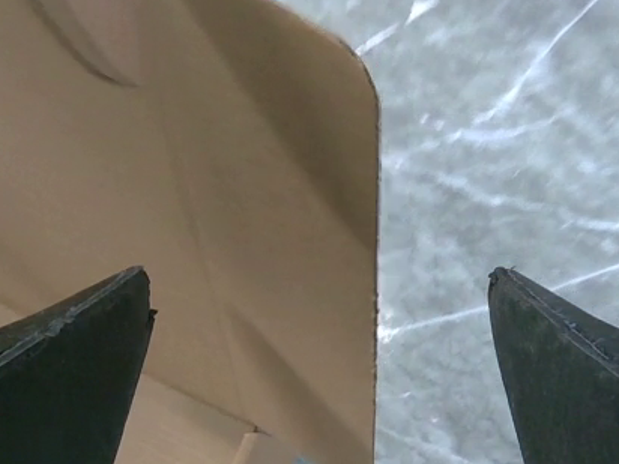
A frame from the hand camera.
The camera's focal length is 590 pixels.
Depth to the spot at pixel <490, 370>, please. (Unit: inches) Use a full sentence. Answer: The estimated depth of the spot at pixel <490, 370> from the camera is 12.0 in.
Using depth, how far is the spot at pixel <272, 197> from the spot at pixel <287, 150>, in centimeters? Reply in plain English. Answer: Straight-line distance, the spot at pixel <272, 197> to the spot at pixel <287, 150>: 1.7 cm.
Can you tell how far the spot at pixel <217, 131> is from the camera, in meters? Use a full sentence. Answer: The camera is separated from the spot at pixel <217, 131> by 0.126 m.
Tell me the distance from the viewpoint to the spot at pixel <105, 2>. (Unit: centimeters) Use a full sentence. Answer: The spot at pixel <105, 2> is at a depth of 11.8 cm.
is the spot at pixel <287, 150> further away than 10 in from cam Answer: No.
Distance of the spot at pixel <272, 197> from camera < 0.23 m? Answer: Yes.
